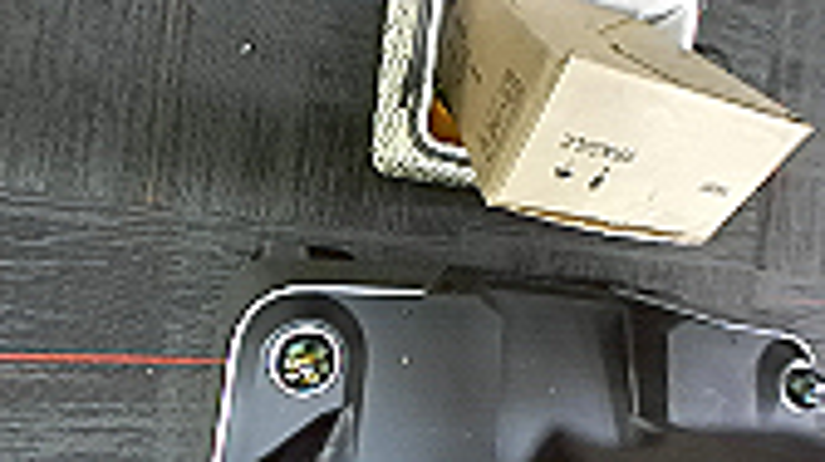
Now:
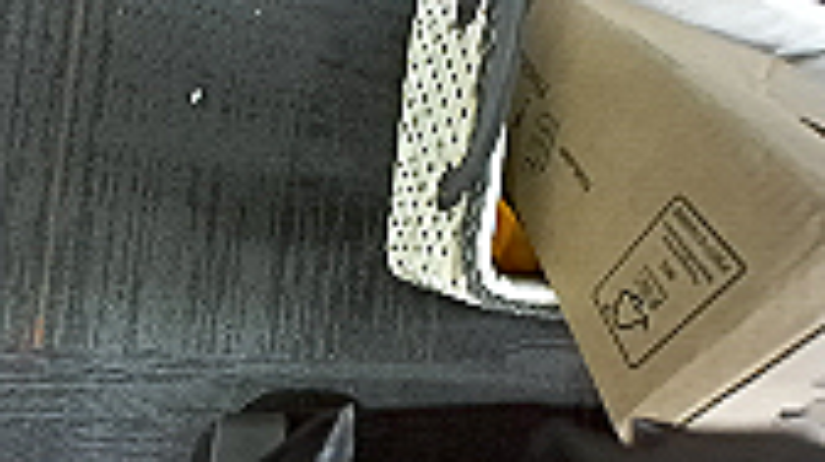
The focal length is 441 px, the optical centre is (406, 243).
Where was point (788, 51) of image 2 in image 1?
[646, 14]
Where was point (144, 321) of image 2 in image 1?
[214, 191]
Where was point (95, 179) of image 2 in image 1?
[184, 97]
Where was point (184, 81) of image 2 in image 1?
[238, 37]
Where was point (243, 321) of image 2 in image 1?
[276, 196]
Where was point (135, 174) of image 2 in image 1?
[208, 96]
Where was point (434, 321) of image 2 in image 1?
[405, 206]
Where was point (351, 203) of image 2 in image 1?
[348, 122]
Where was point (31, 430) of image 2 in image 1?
[147, 254]
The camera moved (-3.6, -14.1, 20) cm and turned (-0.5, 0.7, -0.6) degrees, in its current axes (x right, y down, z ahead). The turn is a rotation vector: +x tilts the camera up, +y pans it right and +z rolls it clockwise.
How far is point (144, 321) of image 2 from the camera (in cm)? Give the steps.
Same point in image 1: (214, 191)
Lens distortion: small
Corrected for the turn = (214, 191) rotated by (0.5, -0.7, 0.6) degrees = (208, 185)
Parallax in y = 185 - 321 = -136 px
Pixels from centre = 185 - 243 = -58 px
Depth = (focal length * move down - pixels from centre * move ahead) / parallax = (441 * (-14.1) - (-58) * 20) / (-136) = (-6218.1 - (-1160)) / (-136) = -5058.1 / (-136) = 37.2 cm
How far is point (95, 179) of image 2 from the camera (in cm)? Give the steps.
Same point in image 1: (184, 97)
Lens distortion: small
Corrected for the turn = (184, 97) rotated by (0.5, -0.7, 0.6) degrees = (178, 89)
Parallax in y = 89 - 179 = -90 px
Pixels from centre = 89 - 243 = -154 px
Depth = (focal length * move down - pixels from centre * move ahead) / parallax = (441 * (-14.1) - (-154) * 20) / (-90) = (-6218.1 - (-3080)) / (-90) = -3138.1 / (-90) = 34.9 cm
